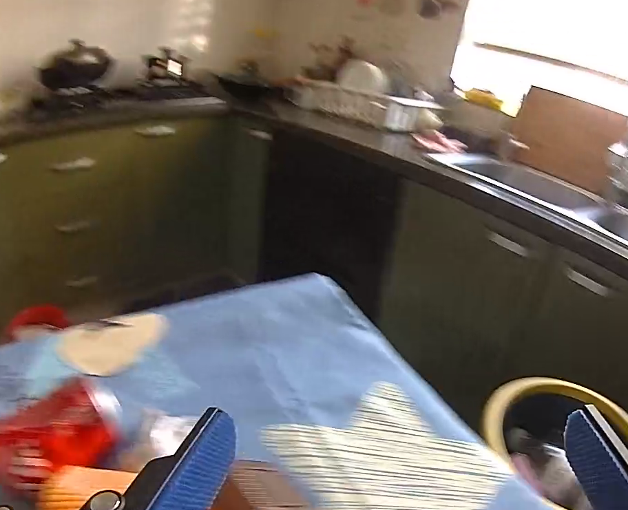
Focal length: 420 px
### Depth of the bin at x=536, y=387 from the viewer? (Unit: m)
0.478

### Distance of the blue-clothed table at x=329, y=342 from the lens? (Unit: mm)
451

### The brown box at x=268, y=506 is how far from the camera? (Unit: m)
0.220

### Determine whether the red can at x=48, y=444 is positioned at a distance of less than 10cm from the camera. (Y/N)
N.

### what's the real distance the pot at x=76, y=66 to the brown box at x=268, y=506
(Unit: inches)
62.2

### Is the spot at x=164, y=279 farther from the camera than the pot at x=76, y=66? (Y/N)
Y.

